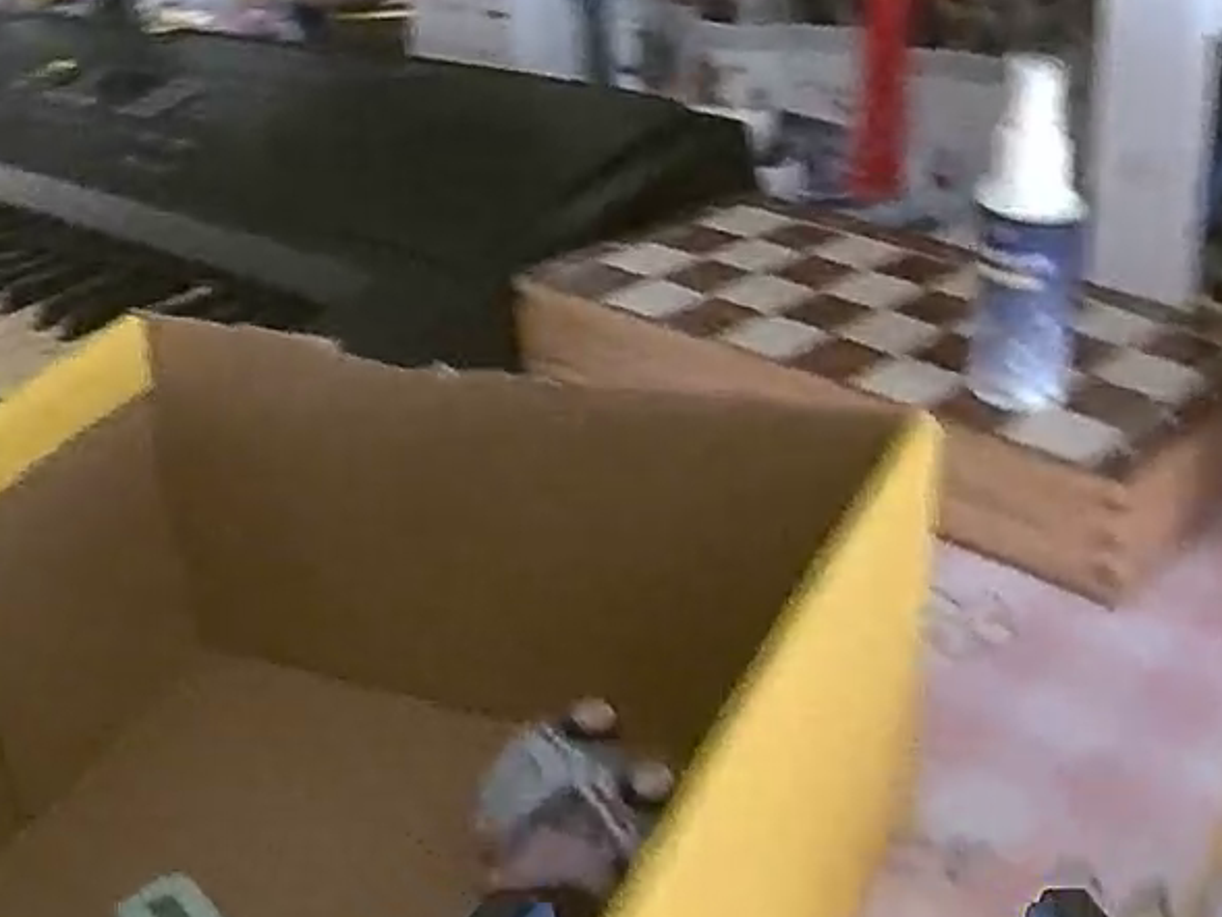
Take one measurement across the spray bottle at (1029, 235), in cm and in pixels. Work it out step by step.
Actual size: about 11.8 cm
Opposite edges: (1020, 412), (1039, 56)
Size in the image = sqrt((1039 - 1020)^2 + (412 - 56)^2) = 357 px
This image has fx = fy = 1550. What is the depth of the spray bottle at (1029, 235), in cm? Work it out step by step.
Depth = focal length * actual size / size in the image = 1550 * 11.8 / 357 = 51.2 cm
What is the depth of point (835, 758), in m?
0.320
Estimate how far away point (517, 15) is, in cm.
84.7
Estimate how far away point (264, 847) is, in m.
0.397
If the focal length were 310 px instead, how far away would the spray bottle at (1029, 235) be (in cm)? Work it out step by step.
Depth = focal length * actual size / size in the image = 310 * 11.8 / 357 = 10.2 cm
